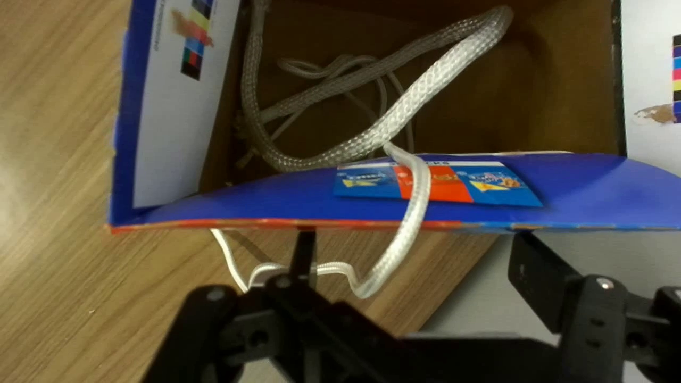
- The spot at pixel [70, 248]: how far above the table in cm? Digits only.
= 0.0
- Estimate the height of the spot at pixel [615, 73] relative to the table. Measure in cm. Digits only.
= 16.3
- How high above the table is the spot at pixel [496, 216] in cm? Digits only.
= 22.4
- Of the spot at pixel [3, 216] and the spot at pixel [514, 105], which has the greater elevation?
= spot at pixel [514, 105]
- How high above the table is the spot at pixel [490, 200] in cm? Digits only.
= 21.5
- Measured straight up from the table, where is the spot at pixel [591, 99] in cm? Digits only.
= 14.0
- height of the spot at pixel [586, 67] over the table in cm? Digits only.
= 13.6
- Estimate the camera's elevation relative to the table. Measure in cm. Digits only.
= 35.7
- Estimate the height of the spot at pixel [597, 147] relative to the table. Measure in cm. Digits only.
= 14.7
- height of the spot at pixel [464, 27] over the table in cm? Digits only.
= 2.1
